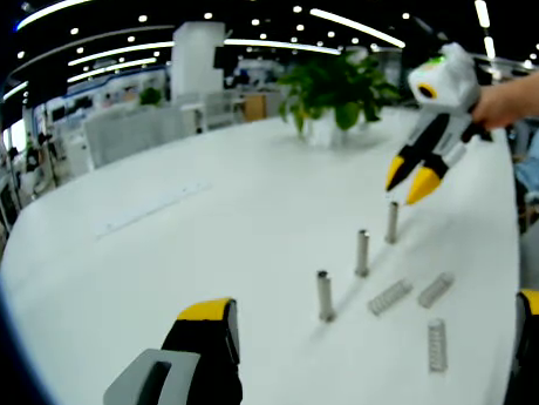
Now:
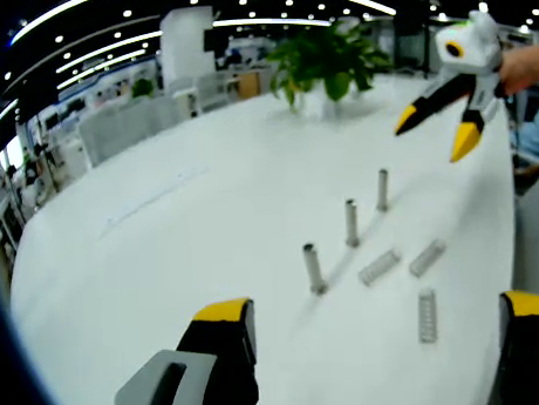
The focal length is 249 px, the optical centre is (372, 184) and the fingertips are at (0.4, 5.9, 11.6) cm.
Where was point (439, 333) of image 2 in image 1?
[447, 362]
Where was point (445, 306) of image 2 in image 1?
[454, 337]
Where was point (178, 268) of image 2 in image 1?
[178, 279]
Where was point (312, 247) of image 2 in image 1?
[326, 274]
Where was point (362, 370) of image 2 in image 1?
[371, 397]
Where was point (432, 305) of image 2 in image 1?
[441, 336]
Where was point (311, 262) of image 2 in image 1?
[323, 289]
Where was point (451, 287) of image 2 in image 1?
[460, 318]
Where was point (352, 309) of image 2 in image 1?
[361, 337]
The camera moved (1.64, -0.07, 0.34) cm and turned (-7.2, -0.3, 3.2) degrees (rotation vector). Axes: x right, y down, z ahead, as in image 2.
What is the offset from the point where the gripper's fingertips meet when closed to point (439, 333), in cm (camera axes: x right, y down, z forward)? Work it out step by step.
Same point in image 1: (447, 362)
Lens distortion: too large to triangulate
Depth by eye ≈ 18.1 cm
Right of the camera ≈ 5.7 cm
Down from the camera ≈ 12.8 cm
Offset = (right, down, depth) - fingertips = (5.7, 12.8, 18.1) - (0.4, 5.9, 11.6) = (5.3, 6.9, 6.5) cm
If I closed now, would that point be between the fingertips? no
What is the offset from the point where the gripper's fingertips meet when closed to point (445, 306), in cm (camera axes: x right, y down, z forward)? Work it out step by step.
Same point in image 1: (454, 337)
Lens distortion: too large to triangulate
Depth by eye ≈ 20.5 cm
Right of the camera ≈ 6.8 cm
Down from the camera ≈ 11.4 cm
Offset = (right, down, depth) - fingertips = (6.8, 11.4, 20.5) - (0.4, 5.9, 11.6) = (6.4, 5.5, 8.9) cm
If I closed now, would that point be between the fingertips? no
